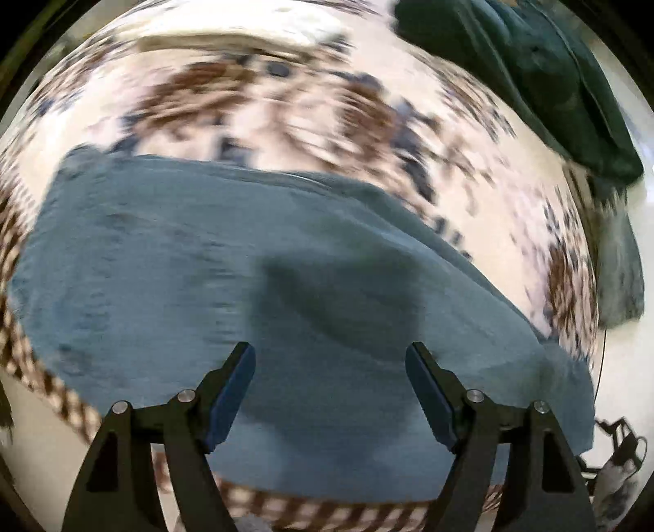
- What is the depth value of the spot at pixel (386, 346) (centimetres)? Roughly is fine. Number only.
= 17
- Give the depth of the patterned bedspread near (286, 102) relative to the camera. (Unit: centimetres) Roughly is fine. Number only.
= 18
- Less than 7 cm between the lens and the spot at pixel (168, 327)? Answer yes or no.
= No.
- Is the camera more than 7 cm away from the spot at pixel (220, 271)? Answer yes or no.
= Yes.
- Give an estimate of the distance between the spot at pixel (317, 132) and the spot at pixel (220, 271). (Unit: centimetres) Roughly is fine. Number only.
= 13
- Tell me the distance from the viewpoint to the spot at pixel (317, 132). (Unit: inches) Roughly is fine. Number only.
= 7
